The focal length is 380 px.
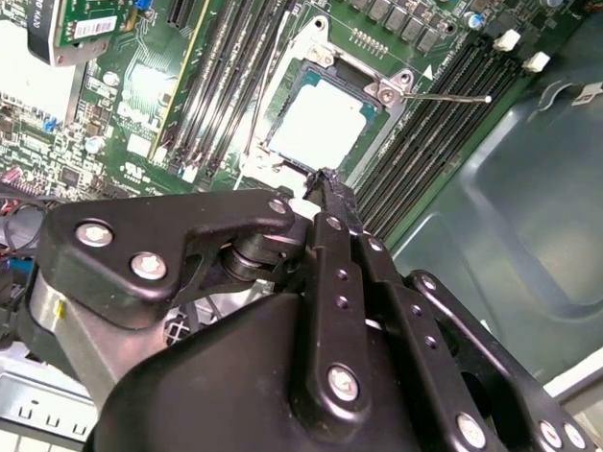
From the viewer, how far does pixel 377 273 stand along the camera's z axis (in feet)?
0.374

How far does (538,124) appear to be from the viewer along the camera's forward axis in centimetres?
20.3

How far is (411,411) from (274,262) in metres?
0.057

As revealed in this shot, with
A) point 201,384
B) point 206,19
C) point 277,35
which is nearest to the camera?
point 201,384

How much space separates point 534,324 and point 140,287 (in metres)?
0.149

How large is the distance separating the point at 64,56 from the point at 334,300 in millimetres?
159

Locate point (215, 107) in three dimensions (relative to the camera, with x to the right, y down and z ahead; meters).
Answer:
(-0.051, -0.070, 0.225)

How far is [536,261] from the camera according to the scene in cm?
16.4

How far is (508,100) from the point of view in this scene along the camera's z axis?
0.715 ft

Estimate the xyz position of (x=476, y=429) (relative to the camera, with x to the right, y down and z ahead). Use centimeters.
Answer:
(3.1, 3.7, 6.8)

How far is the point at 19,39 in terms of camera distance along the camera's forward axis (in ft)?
0.673

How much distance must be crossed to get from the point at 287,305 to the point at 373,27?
17.4cm

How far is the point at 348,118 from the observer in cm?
22.1

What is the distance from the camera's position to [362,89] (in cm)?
21.8

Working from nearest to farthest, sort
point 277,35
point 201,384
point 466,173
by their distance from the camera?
point 201,384 < point 277,35 < point 466,173

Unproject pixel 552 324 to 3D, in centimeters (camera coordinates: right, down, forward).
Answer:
(9.5, 3.7, 14.2)

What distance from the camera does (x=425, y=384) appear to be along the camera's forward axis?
2.92 inches

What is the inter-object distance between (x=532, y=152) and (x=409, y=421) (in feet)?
0.579

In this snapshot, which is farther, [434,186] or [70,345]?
[434,186]

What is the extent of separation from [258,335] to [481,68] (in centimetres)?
20.4

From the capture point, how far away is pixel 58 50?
15.2 centimetres

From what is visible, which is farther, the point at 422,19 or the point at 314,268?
the point at 422,19

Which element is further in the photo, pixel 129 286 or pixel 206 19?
pixel 206 19
